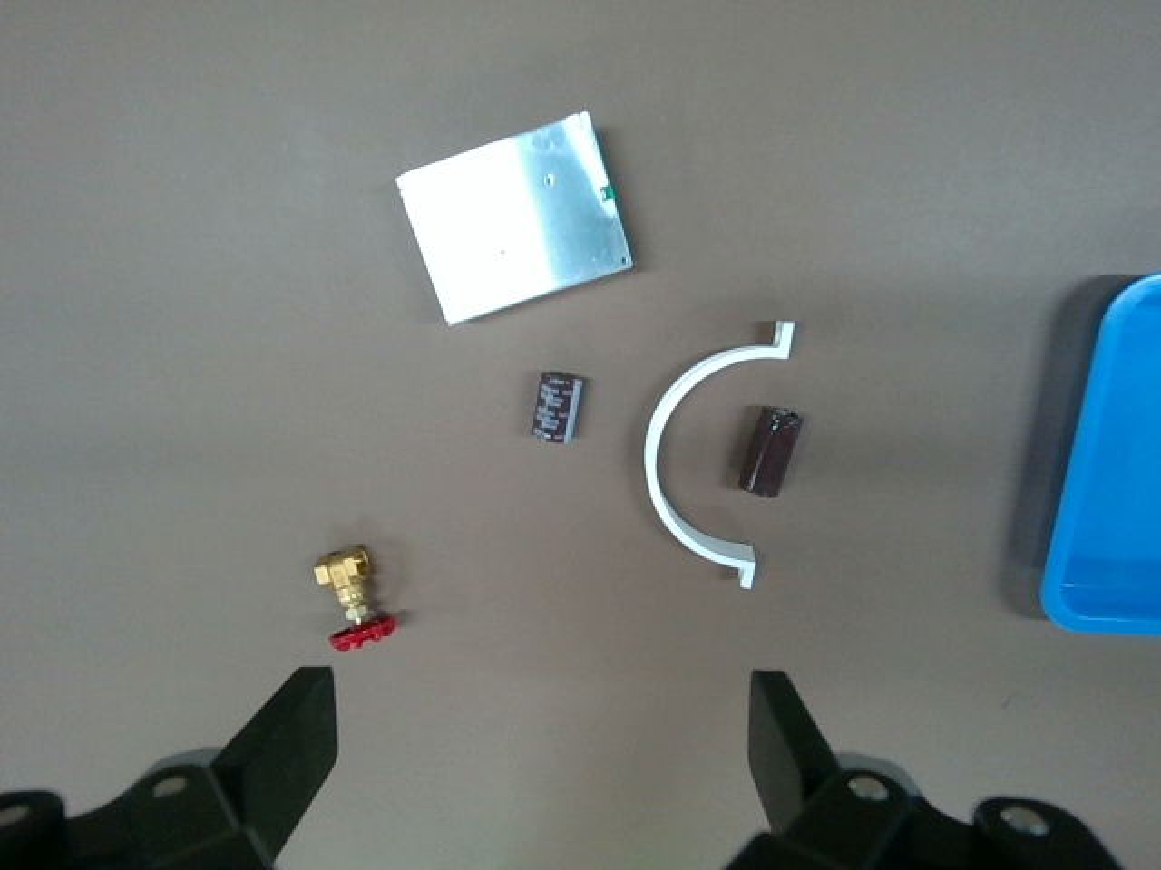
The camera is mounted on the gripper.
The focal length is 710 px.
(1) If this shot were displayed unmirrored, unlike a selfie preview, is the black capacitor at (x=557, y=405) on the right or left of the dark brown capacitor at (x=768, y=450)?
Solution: left
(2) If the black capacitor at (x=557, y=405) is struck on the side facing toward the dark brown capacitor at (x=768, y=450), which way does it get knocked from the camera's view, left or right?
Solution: left
